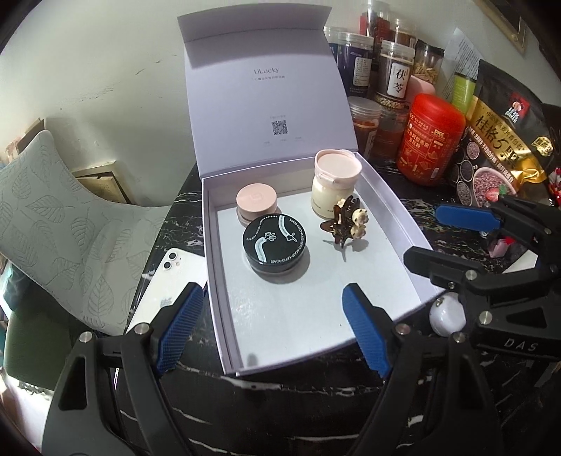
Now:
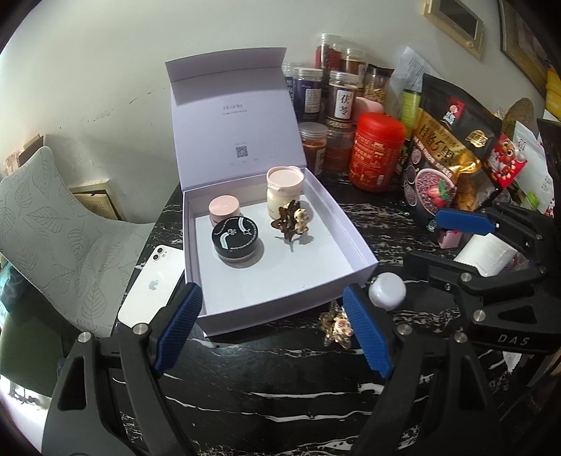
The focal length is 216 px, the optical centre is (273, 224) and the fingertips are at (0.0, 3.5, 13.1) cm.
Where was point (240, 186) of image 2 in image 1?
[278, 172]
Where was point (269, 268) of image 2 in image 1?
[317, 284]
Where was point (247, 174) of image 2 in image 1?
[286, 156]
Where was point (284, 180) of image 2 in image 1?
[339, 168]
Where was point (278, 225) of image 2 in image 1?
[331, 227]
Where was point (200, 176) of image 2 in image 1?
[223, 158]
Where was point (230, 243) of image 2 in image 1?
[269, 253]
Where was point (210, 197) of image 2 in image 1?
[238, 186]
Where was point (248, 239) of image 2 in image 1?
[293, 248]
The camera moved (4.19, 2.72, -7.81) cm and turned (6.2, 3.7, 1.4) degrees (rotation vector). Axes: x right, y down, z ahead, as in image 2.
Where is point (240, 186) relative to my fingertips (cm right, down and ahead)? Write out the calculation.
In image 1: (278, 172)
Lens distortion: small
Corrected for the turn = (278, 172) rotated by (-6.2, -3.7, -1.4) degrees = (263, 196)
Parallax in x = 263 - 240 = 23 px
Pixels from centre = 263 - 273 = -10 px
Depth = (focal length · move right - pixels from centre · move ahead) / parallax = (216 · 4.19 - (-10) · (-7.81)) / 23 = (905.04 - 78.1) / 23 = 826.94 / 23 = 36.0 cm
Right of the camera ≈ -5.6 cm
Down from the camera ≈ -6.6 cm
From the fingertips = (right, down, depth) - fingertips = (-5.6, -6.6, 36.0) - (0.0, 3.5, 13.1) = (-5.6, -10.1, 22.9) cm
Between the fingers? no
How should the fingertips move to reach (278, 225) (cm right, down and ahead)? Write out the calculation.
In image 1: (331, 227)
Lens distortion: small
Corrected for the turn = (331, 227) rotated by (-6.2, -3.7, -1.4) degrees = (317, 249)
Parallax in x = 317 - 278 = 39 px
Pixels from centre = 317 - 273 = 44 px
Depth = (focal length · move right - pixels from centre · move ahead) / parallax = (216 · 4.19 - 44 · (-7.81)) / 39 = (905.04 - (-343.64)) / 39 = 1248.68 / 39 = 32.0 cm
Right of the camera = (x - centre x) · depth / focal length = (278 - 273) · 32.0 / 216 = 0.7 cm
Down from the camera = (y - centre y) · depth / focal length = (225 - 224) · 32.0 / 216 = 0.1 cm
From the fingertips = (right, down, depth) - fingertips = (0.7, 0.1, 32.0) - (0.0, 3.5, 13.1) = (0.7, -3.4, 18.9) cm
Between the fingers? no
